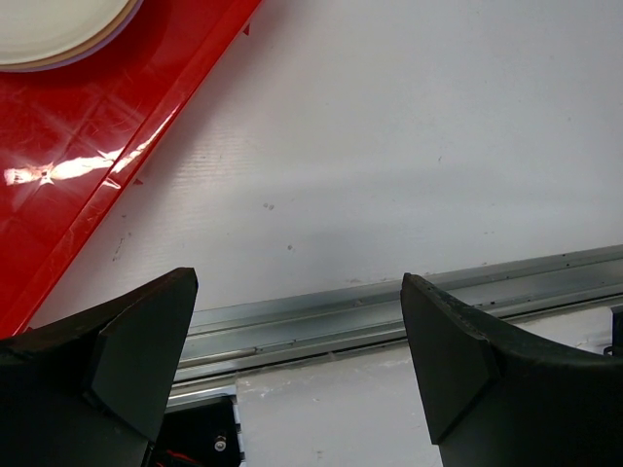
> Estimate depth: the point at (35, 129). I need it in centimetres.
28.2 cm.
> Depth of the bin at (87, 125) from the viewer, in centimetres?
28.9 cm.
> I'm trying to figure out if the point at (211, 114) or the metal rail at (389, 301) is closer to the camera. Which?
The point at (211, 114).
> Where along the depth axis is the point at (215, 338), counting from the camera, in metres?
0.341 m.
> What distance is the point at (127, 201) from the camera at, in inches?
12.0 in.
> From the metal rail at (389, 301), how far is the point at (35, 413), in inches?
12.9 in.
